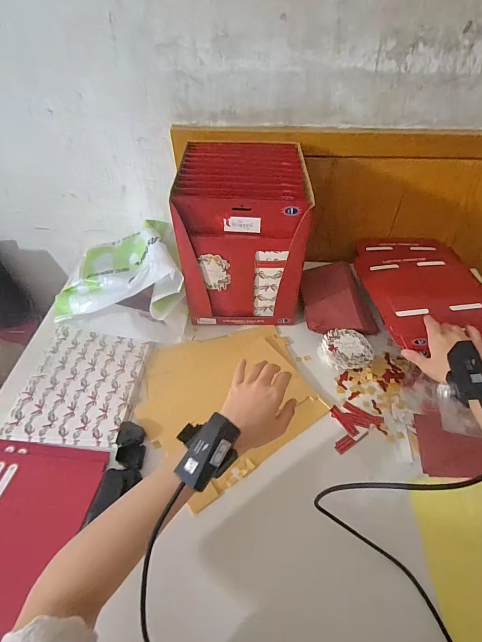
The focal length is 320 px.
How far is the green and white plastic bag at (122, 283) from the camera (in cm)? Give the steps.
Opposite edges: (52, 309), (187, 309)
Actual size ≈ 26.3 cm
Apparent size = 187 - 52 = 135 px
Distance from the camera = focal length * actual size / apparent size = 320 * 26.3 / 135 = 62.3 cm
